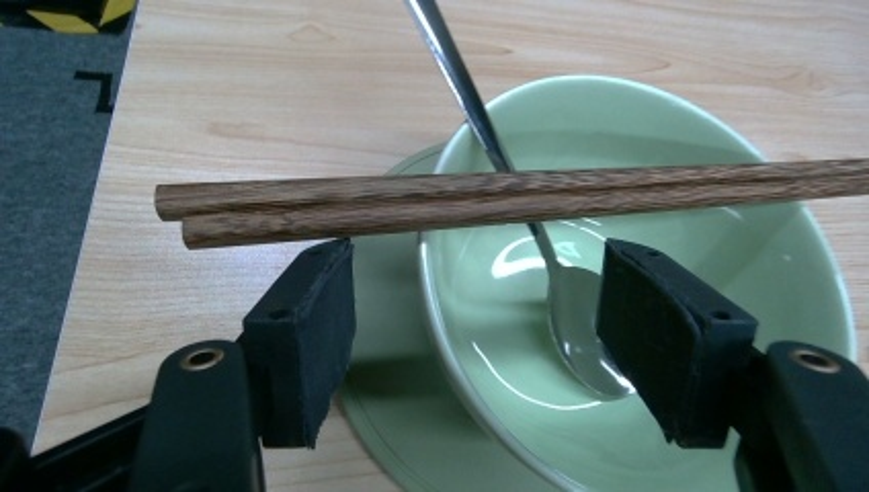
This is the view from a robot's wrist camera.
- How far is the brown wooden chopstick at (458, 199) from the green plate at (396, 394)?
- 0.080 m
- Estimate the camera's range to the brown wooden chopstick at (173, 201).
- 0.091 m
